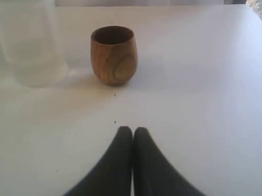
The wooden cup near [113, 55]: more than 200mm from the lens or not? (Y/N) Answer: Y
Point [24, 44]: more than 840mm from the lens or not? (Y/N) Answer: N
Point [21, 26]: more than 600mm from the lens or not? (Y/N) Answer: N
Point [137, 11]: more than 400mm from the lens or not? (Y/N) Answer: Y
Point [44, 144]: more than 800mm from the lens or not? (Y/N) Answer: N
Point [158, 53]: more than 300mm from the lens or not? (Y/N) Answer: Y
